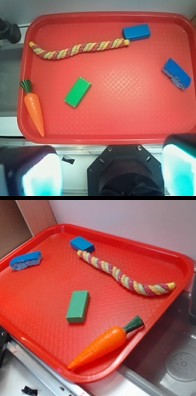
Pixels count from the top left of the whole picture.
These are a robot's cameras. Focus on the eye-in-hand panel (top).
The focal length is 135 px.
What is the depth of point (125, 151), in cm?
27.3
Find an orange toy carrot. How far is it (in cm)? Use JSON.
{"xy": [33, 108], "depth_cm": 27.2}
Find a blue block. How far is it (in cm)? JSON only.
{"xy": [136, 32], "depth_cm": 30.7}
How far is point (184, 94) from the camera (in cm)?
30.5
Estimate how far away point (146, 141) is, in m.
0.275
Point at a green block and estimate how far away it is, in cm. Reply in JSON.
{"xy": [77, 92], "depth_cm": 28.5}
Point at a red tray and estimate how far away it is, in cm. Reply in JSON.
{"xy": [111, 136], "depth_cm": 28.1}
